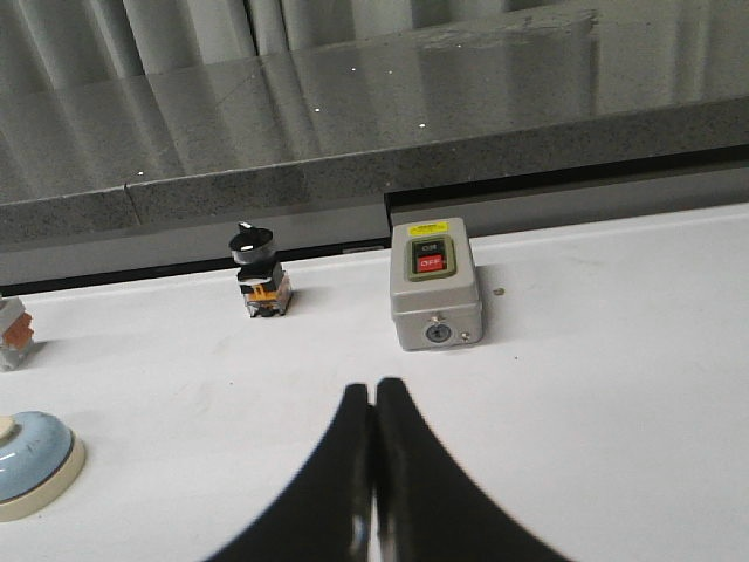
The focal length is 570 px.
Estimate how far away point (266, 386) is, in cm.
39.2
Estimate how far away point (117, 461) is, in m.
0.355
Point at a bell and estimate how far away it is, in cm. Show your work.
Position in the image: (34, 461)
Endpoints: (43, 412), (43, 508)
Size in the image = 508 - 412 = 96 px
Physical size ~ 5.5 cm
Distance from the camera = focal length * physical size / size in the image = 570 * 5.5 / 96 = 32.7 cm
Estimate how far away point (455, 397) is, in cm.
35.1
